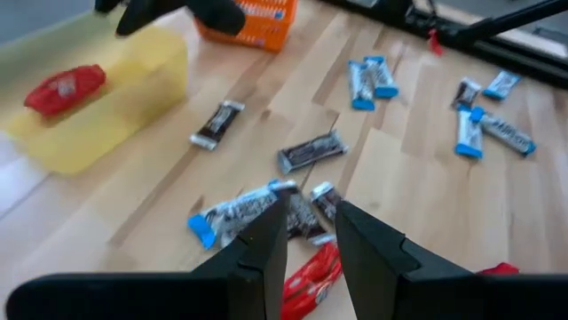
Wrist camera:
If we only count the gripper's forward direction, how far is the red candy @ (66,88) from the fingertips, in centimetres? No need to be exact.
approximately 22 cm
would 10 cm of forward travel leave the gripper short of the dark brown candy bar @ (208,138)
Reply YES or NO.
YES
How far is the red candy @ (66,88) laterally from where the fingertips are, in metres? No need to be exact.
0.25 m left
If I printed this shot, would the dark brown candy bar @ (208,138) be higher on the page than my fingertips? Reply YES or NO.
YES
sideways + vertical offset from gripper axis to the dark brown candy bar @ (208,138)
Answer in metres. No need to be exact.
0.10 m left, 0.03 m down
